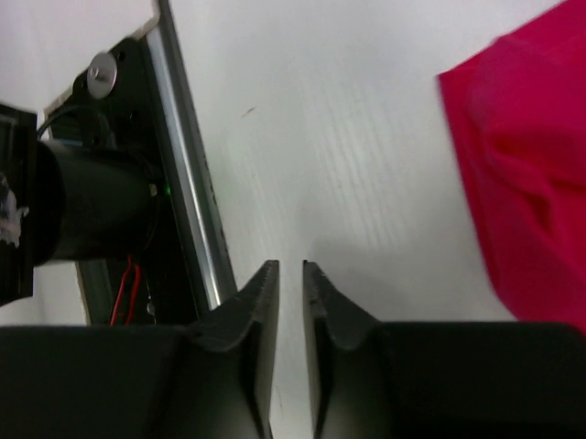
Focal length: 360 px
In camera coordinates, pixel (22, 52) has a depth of 28.4 centimetres.
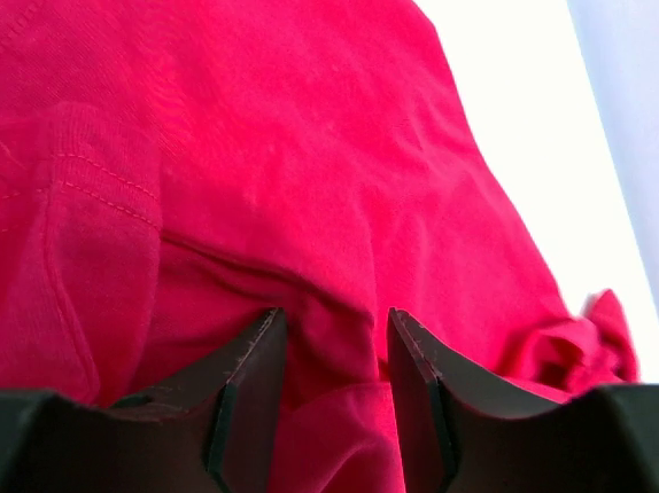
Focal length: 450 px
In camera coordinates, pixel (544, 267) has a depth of 28.8 centimetres.
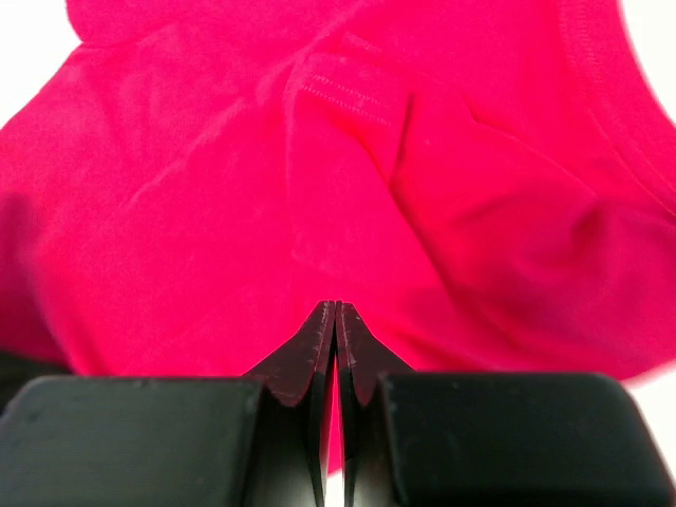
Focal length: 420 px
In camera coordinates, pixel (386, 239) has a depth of 21.7 centimetres.
